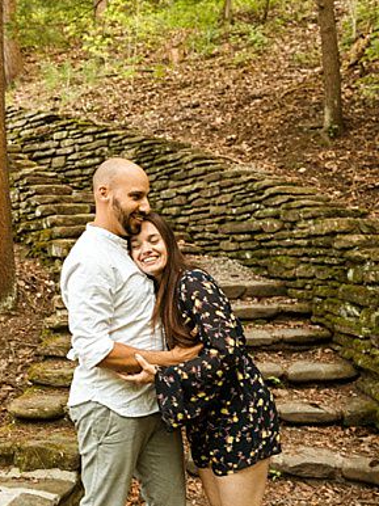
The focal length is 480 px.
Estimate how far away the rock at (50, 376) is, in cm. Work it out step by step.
Edges: (27, 372), (72, 376)
Real span ≈ 37.3 cm
Apparent span = √((72 − 27)² + (376 − 372)²) = 45 px
Distance = focal length × real span ÷ apparent span = 480 × 37.3 ÷ 45 = 397.9 cm
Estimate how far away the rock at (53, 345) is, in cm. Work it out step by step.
Edges: (37, 348), (70, 348)
Real span ≈ 29.9 cm
Apparent span = 70 − 37 = 33 px
Distance = focal length × real span ÷ apparent span = 480 × 29.9 ÷ 33 = 434.9 cm
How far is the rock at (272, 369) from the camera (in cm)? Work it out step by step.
Edges: (259, 370), (286, 370)
Real span ≈ 22.8 cm
Apparent span = 286 − 259 = 27 px
Distance = focal length × real span ÷ apparent span = 480 × 22.8 ÷ 27 = 405.3 cm
